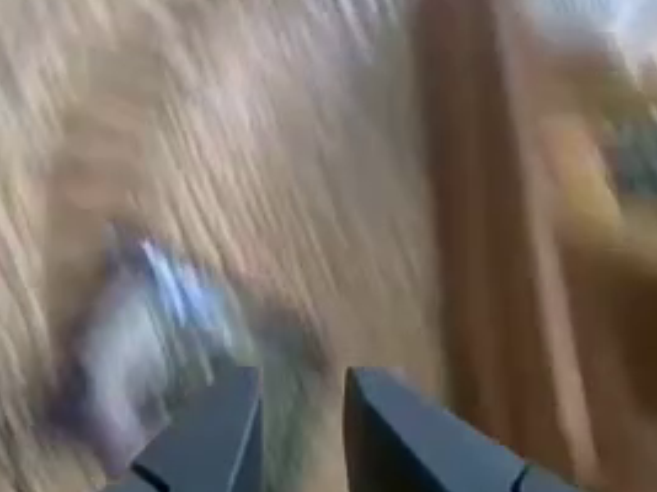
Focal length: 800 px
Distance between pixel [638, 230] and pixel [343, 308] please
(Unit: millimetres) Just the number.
100
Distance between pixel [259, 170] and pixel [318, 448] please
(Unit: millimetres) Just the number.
96
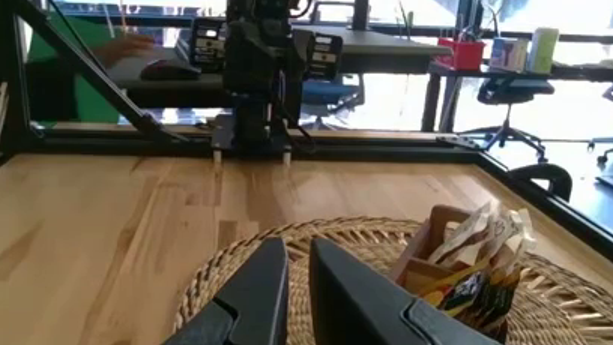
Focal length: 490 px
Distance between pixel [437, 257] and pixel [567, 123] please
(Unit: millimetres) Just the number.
3796
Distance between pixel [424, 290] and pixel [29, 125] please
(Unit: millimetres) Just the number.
626
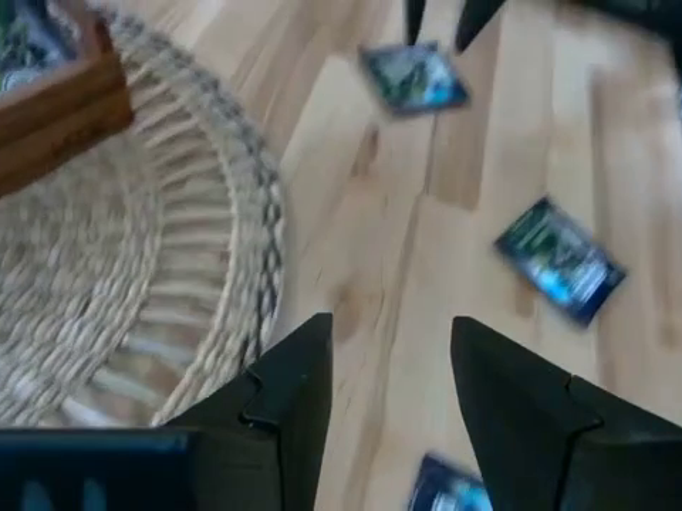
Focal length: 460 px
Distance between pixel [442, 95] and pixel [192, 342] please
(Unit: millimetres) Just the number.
255
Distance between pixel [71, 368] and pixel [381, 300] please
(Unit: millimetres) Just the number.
152
